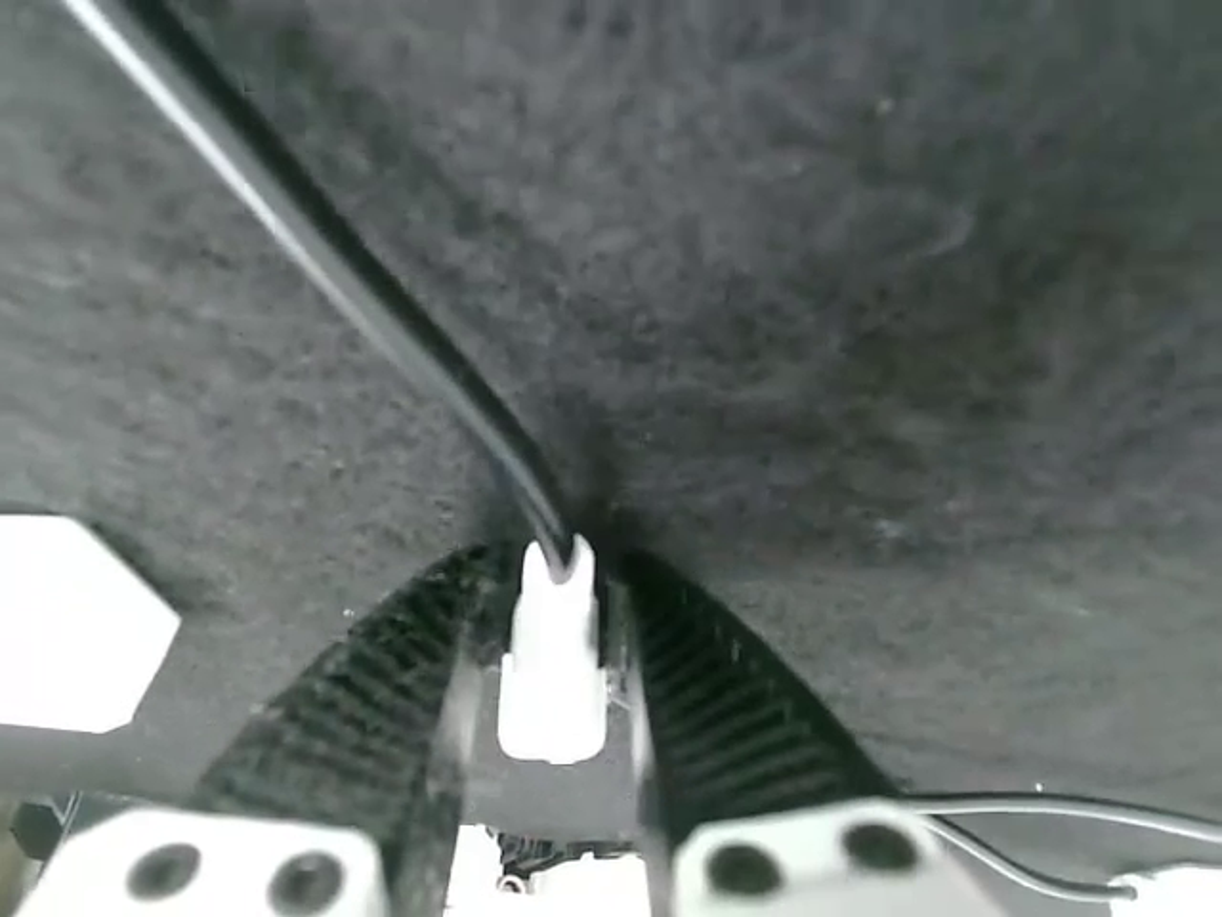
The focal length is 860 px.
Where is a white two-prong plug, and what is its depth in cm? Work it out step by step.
Location: (550, 669)
Edges: (511, 648), (598, 653)
Size in pixels = √((598 - 511)² + (653 - 648)²) = 87 px
Physical size ≈ 1.2 cm
Distance from the camera = focal length · physical size / size in pixels = 860 · 1.2 / 87 = 11.9 cm
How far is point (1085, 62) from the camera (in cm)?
6.1
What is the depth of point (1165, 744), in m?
0.156
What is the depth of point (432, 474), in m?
0.109
